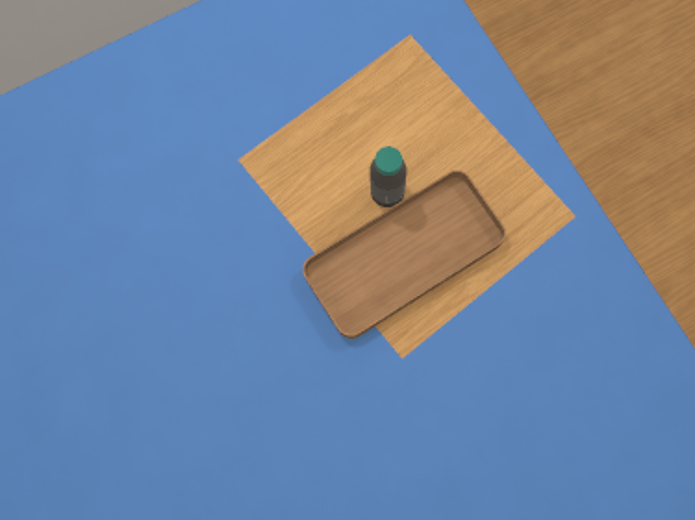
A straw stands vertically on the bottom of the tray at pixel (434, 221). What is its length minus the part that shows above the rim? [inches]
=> 0.8 inches
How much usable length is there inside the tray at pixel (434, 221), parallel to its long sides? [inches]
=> 9.1 inches
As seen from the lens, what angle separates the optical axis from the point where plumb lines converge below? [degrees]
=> 15°
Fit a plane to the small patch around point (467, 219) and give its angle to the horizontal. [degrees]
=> 0°
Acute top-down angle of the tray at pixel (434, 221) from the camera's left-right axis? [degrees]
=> 32°
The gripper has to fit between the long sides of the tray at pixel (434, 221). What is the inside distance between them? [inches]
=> 4.1 inches
